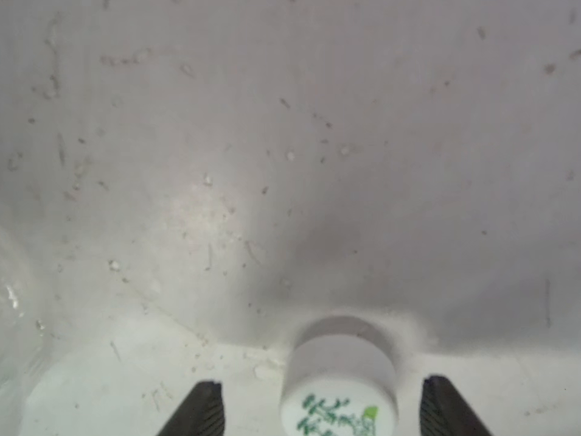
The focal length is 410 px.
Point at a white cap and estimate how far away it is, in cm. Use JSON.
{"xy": [339, 406], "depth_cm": 10.0}
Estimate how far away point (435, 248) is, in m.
0.095
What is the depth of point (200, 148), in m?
0.090
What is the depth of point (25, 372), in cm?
11.8
